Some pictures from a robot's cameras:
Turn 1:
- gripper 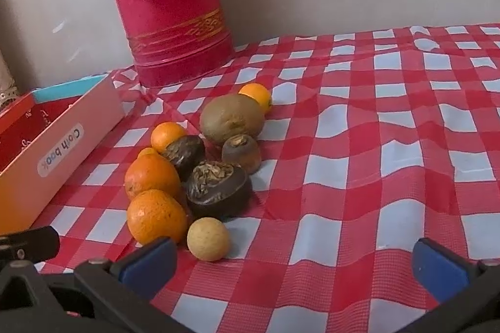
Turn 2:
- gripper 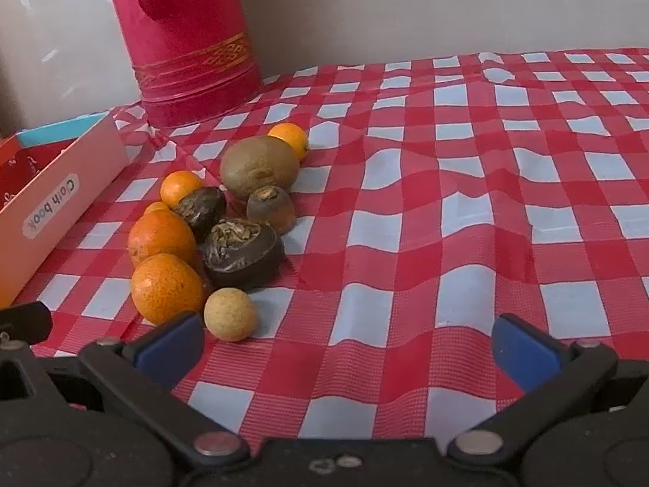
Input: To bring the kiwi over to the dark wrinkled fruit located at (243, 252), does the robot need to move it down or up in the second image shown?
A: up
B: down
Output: B: down
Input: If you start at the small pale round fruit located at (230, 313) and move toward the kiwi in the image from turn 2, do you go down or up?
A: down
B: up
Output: B: up
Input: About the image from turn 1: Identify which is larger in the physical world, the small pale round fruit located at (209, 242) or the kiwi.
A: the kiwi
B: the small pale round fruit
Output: A: the kiwi
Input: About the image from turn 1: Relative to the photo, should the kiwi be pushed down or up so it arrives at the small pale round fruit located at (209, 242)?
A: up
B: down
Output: B: down
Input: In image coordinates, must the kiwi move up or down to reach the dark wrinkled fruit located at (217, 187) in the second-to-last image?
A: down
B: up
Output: A: down
